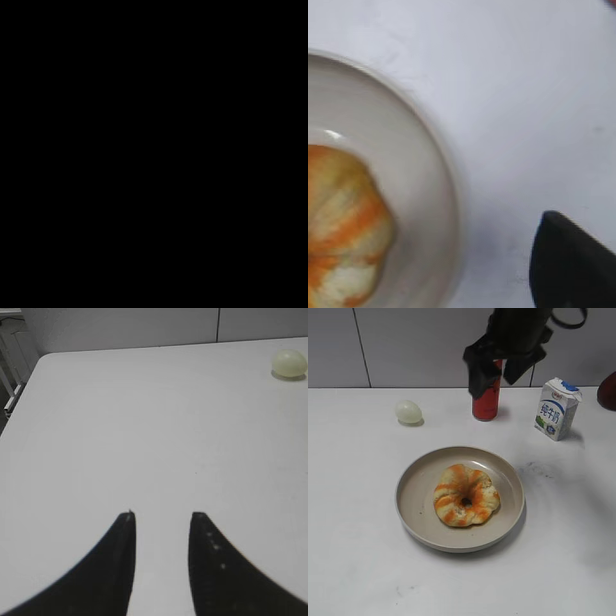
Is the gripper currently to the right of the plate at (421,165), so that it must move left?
Nope.
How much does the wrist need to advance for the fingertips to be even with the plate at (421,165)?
15.5 cm.
